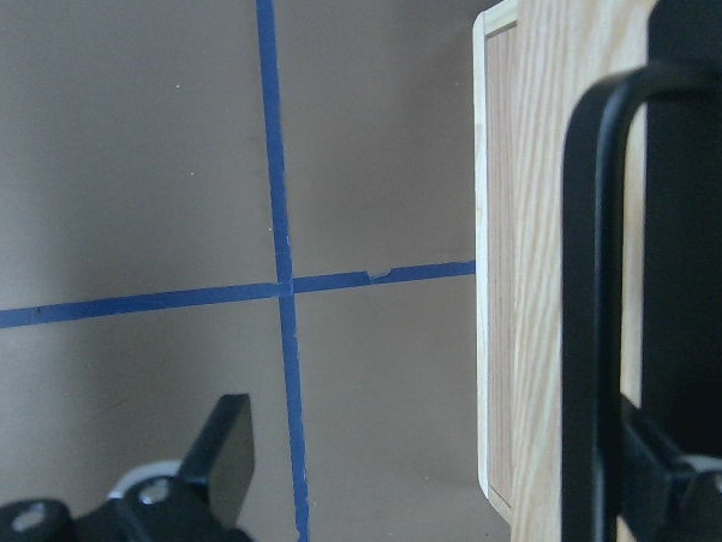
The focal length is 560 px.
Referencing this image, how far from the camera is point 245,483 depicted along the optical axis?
0.138 metres

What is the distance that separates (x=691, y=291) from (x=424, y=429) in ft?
0.935

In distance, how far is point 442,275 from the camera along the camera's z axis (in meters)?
0.380

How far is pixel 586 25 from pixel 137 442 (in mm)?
325

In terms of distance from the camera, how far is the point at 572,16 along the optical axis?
0.187 m

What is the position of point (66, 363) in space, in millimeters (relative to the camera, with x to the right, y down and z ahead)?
(-169, 53, 327)

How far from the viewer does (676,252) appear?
5.47 inches

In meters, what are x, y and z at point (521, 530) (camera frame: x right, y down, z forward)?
(0.069, 0.112, 0.239)

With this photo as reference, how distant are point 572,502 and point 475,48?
11.73 inches

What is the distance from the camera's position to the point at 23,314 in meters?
0.317

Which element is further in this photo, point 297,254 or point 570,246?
point 297,254

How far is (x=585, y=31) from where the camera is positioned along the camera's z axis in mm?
181

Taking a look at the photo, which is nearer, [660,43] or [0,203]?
[660,43]

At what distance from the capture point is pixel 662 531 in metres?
0.083

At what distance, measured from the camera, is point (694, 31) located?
0.129 meters

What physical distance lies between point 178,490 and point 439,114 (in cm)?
30.3

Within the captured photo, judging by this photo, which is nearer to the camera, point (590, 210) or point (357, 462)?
point (590, 210)

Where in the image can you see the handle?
[585, 287]
